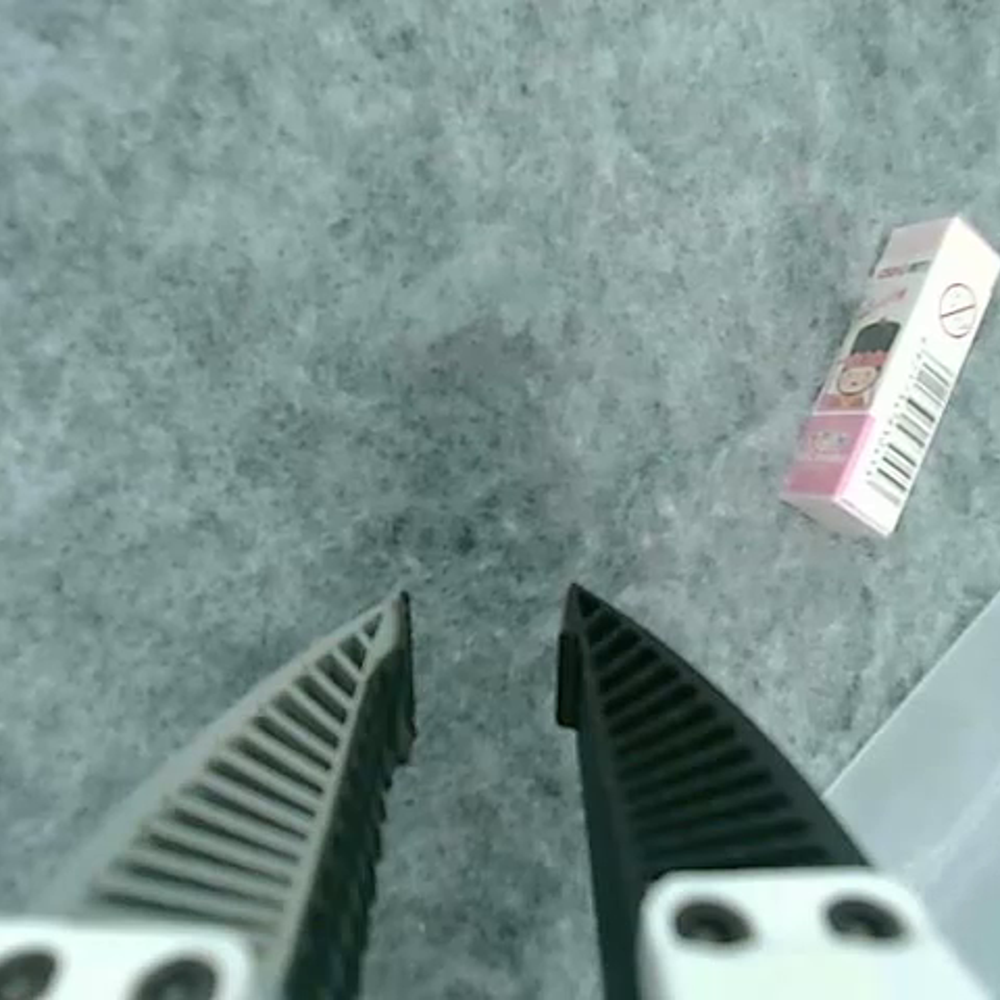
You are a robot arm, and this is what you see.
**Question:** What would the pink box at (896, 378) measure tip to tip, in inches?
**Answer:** Probably 2.8 in.

